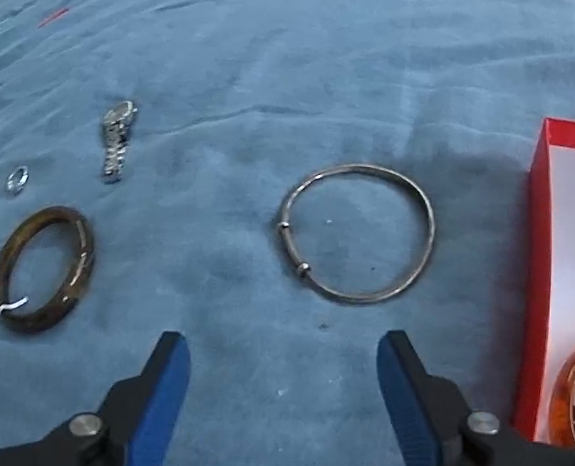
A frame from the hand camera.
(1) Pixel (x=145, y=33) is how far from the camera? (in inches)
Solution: 12.9
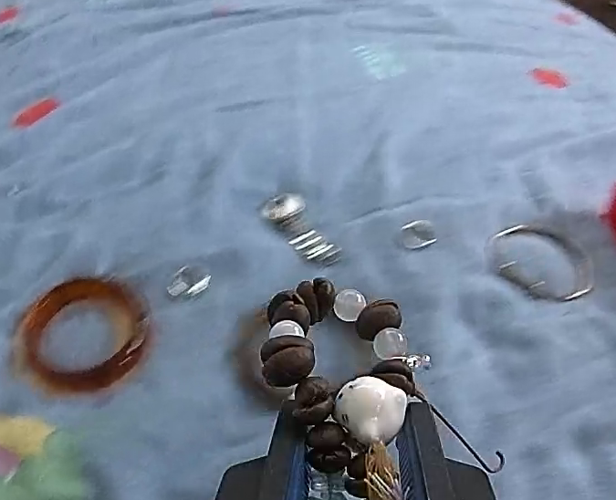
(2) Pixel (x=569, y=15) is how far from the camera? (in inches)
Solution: 33.0
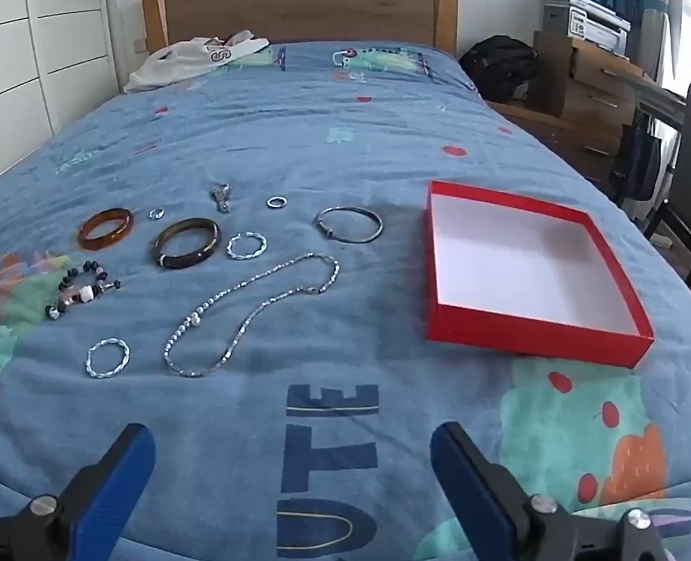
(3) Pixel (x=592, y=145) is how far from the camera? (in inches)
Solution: 60.2
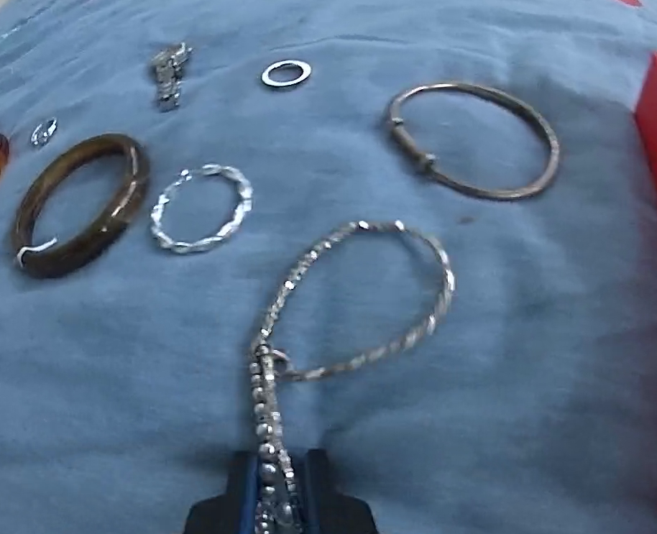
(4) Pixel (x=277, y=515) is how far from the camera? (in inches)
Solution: 3.9
